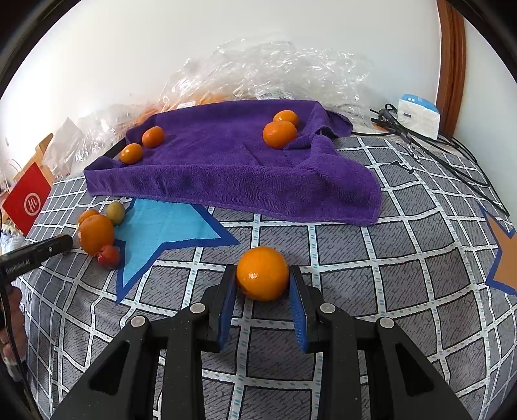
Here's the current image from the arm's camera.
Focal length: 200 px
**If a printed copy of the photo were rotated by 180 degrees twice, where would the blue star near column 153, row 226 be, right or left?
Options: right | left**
left

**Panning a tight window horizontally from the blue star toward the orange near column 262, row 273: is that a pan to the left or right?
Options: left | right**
right

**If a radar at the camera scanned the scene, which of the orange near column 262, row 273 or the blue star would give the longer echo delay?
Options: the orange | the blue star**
the blue star

